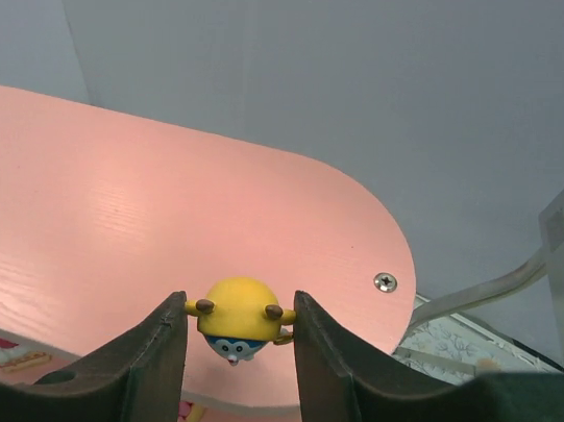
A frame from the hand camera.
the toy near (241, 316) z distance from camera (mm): 133
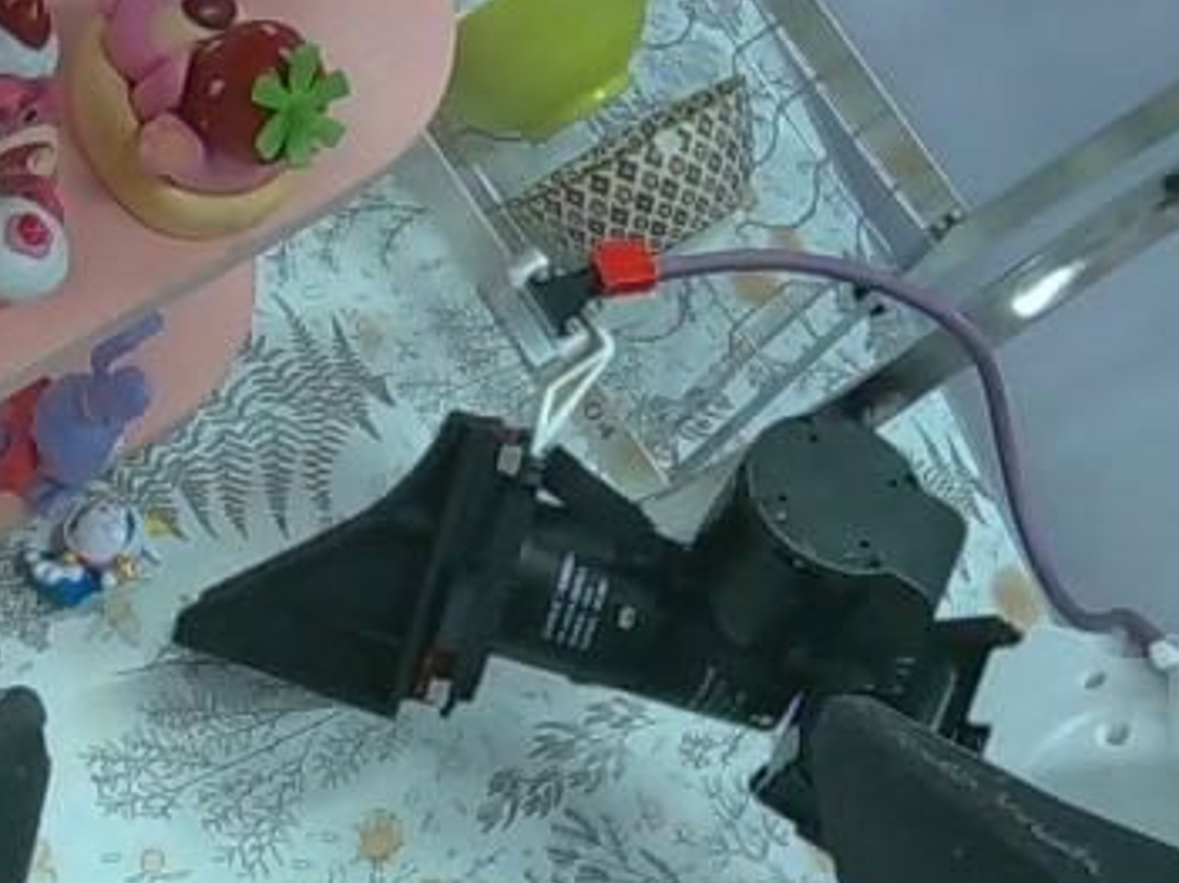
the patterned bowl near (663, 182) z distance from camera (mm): 541
